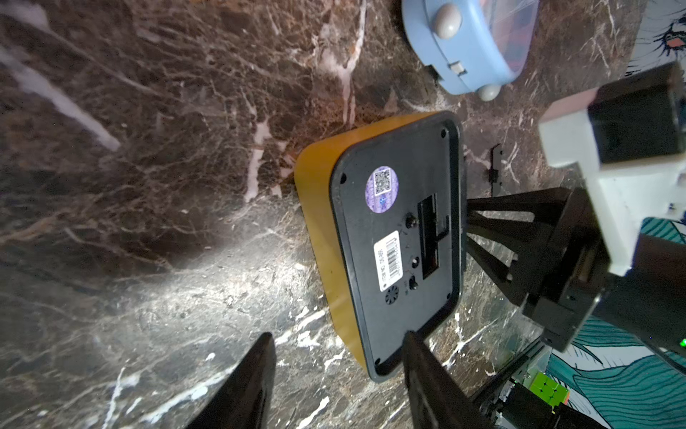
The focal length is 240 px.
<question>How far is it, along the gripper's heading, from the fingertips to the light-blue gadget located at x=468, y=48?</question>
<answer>3.6 in</answer>
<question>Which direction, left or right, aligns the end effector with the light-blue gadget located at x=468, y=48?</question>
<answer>right</answer>
